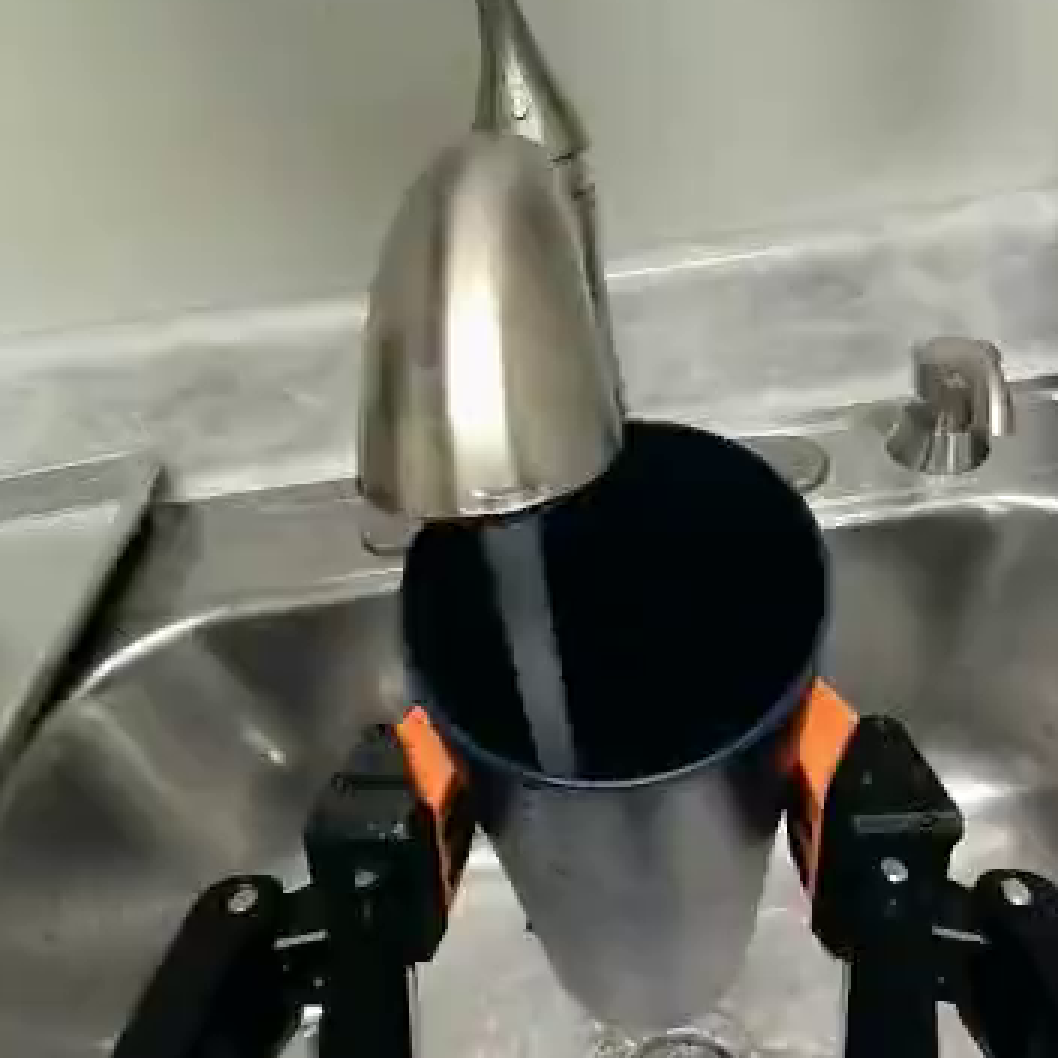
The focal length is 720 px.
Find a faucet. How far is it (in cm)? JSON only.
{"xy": [972, 368], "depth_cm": 34.0}
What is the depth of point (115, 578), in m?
0.399
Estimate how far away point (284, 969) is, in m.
0.115
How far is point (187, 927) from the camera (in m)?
0.115
